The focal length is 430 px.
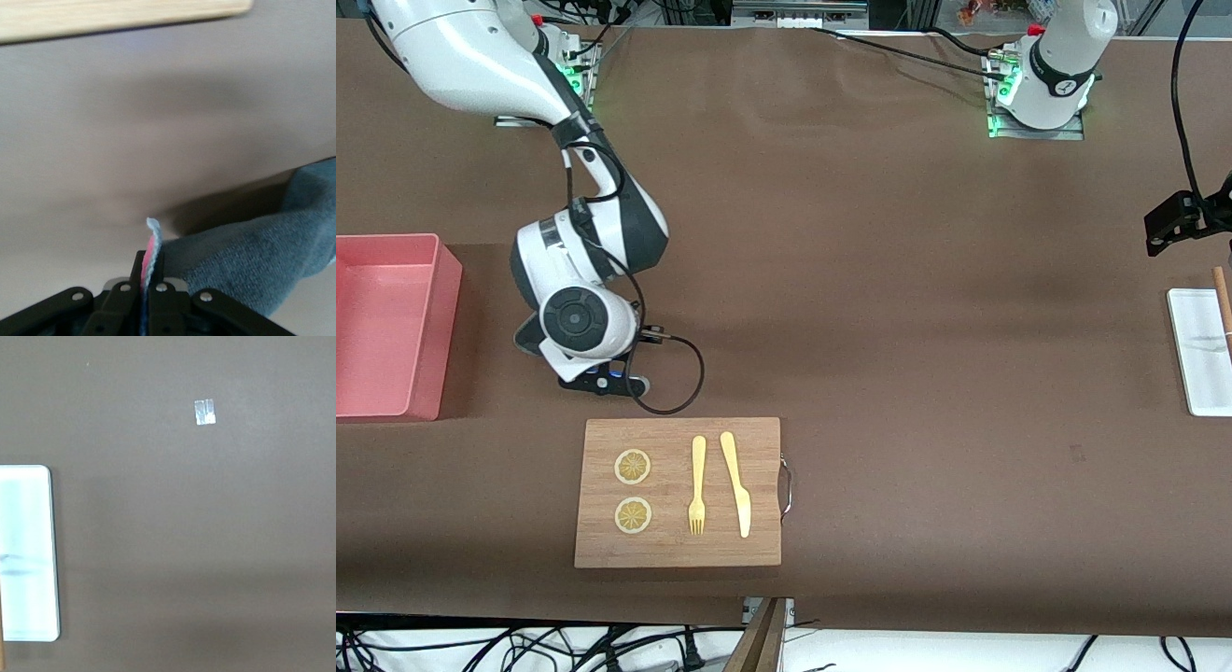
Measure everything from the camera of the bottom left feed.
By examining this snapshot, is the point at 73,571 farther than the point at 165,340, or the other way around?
the point at 73,571

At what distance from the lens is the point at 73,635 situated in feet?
2.003

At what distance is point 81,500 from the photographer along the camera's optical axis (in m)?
0.597

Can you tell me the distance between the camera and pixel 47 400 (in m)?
0.598

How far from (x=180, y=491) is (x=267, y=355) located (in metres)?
0.204

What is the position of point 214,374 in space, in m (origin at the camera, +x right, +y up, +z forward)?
(0.060, 0.164, 0.557)

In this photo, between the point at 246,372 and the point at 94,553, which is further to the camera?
the point at 94,553

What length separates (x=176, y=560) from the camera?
579mm

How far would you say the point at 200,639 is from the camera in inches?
22.81

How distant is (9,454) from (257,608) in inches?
15.31

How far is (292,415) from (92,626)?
391 mm

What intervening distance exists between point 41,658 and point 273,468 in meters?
0.415

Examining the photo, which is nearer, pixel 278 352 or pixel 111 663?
pixel 278 352

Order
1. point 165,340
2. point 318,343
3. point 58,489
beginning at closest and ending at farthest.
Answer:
point 318,343 → point 165,340 → point 58,489

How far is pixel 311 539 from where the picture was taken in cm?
54.6

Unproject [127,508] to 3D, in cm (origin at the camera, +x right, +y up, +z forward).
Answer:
(-5.2, -0.8, 58.7)

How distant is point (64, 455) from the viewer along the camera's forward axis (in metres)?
0.598

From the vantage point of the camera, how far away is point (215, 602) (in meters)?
0.573

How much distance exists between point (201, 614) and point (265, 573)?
0.103m

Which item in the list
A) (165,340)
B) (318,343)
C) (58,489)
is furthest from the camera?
(58,489)

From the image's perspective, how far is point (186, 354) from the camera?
0.562 m

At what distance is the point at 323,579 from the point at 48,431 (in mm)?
412

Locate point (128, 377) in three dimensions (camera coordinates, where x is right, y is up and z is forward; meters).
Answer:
(-0.048, 0.160, 0.577)
